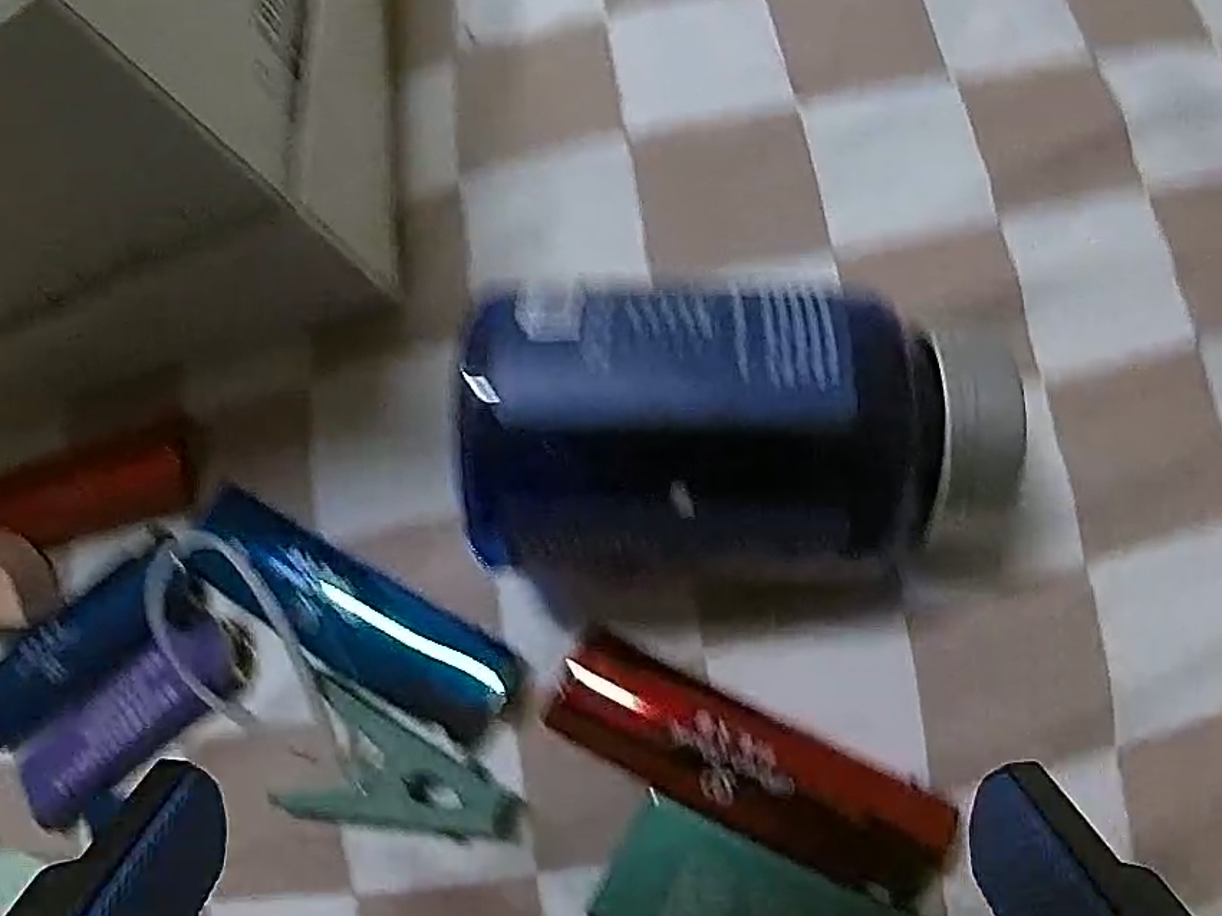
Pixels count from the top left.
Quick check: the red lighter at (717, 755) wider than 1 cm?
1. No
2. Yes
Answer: 2
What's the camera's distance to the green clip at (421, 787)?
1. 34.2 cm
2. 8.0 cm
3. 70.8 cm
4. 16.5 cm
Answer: 4
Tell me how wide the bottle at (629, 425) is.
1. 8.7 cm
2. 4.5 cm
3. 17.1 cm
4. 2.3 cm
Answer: 2
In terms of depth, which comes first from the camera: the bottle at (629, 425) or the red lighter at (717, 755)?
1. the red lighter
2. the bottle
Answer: 2
